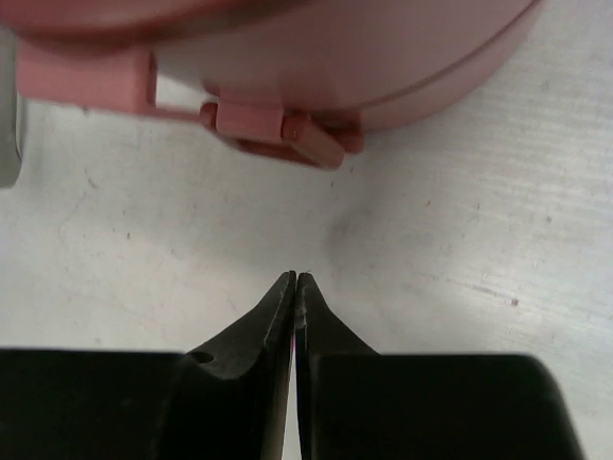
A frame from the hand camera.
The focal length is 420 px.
Prompt: Which lies at the greater depth: the spot at pixel <386, 132> or the spot at pixel <154, 203>?
Response: spot at pixel <154, 203>

Prompt: Taking the spot at pixel <143, 418> as the reference, how far behind it is the spot at pixel <165, 216> in depth, in centimetres? Number only.
Response: 18

Prompt: Measured from the camera, is the spot at pixel <403, 346> farther than the spot at pixel <444, 88>? (Y/N)
Response: Y

Prompt: Give me the depth of the spot at pixel <605, 72>. Give it in centimetres. Number only.
Response: 15

Prompt: Taking depth into account, what's the distance between the spot at pixel <386, 132> and the spot at pixel <165, 216>, in centimetres? Number only.
Response: 11

